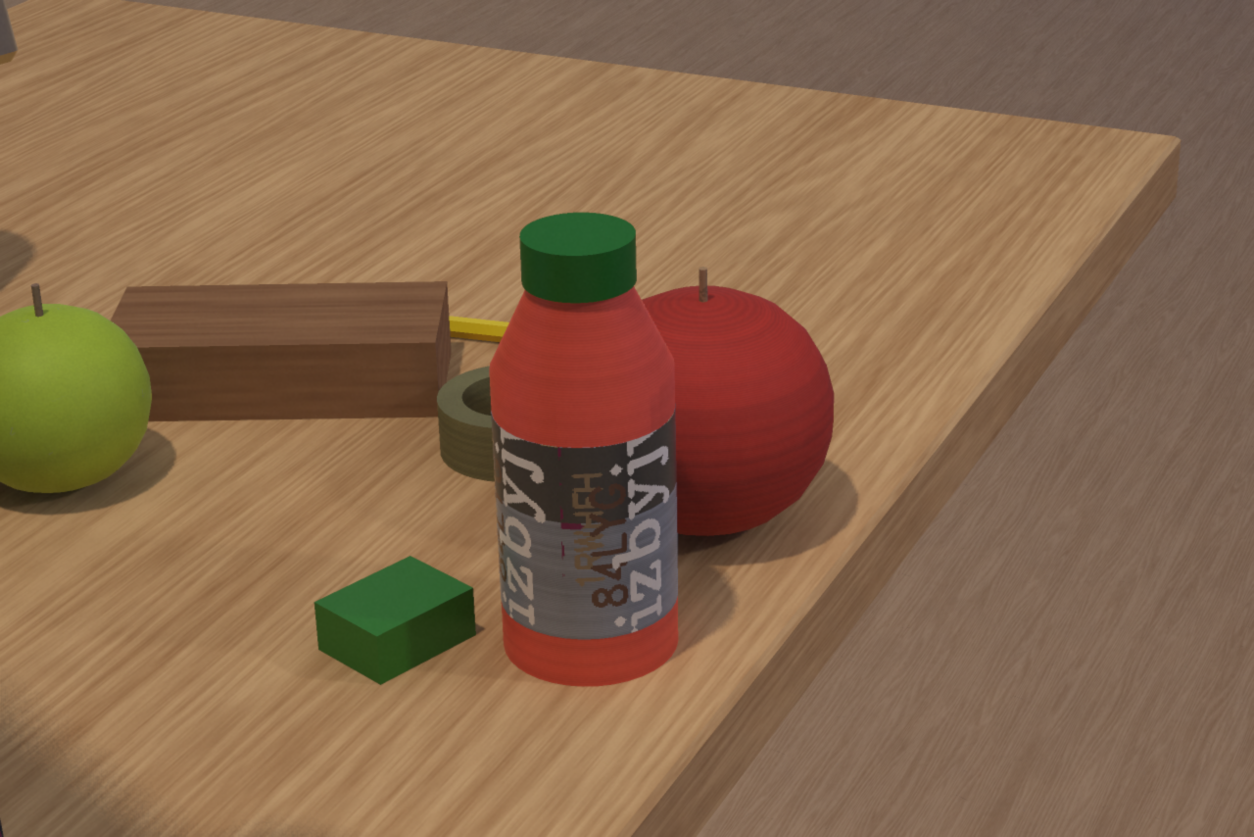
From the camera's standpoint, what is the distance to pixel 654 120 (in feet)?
3.473

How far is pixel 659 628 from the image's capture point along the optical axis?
25.47 inches

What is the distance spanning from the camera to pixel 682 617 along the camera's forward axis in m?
0.675

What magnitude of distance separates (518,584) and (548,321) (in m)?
0.077

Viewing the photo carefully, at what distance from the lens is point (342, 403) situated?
0.792 m

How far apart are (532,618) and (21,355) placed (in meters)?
0.192

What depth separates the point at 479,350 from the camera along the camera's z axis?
0.842 metres

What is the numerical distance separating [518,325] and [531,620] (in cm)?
8.3

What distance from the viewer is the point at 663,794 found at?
23.70 inches

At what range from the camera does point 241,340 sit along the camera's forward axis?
0.787 meters

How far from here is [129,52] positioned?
1.165 metres

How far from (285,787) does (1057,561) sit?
1.914 metres

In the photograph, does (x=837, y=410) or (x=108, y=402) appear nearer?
(x=108, y=402)

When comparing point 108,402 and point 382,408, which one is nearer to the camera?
point 108,402

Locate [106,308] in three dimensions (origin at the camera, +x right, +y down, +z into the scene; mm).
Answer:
(-193, -41, 883)

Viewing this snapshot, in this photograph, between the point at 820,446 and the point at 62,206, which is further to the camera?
the point at 62,206

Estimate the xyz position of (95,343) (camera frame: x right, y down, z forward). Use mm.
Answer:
(-163, -23, 730)
